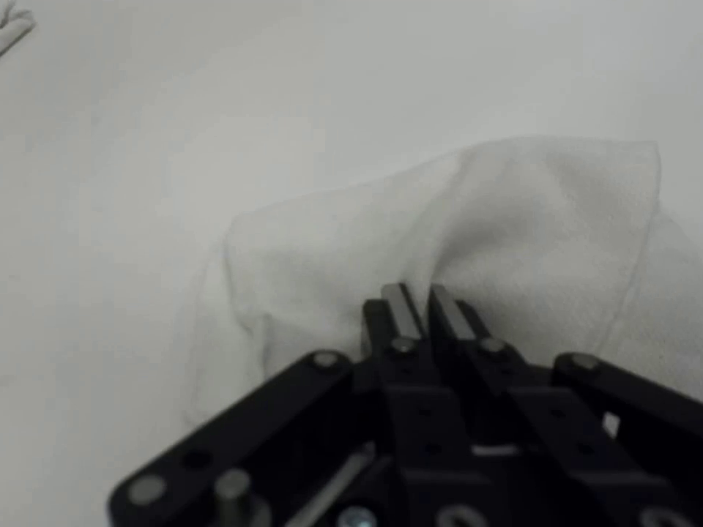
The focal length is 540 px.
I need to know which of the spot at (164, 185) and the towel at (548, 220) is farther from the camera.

The spot at (164, 185)

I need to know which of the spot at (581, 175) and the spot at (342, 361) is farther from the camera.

The spot at (581, 175)

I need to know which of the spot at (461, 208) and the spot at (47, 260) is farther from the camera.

The spot at (47, 260)

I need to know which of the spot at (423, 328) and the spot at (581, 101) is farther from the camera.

The spot at (581, 101)

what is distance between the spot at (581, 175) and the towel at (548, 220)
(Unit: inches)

0.7 inches

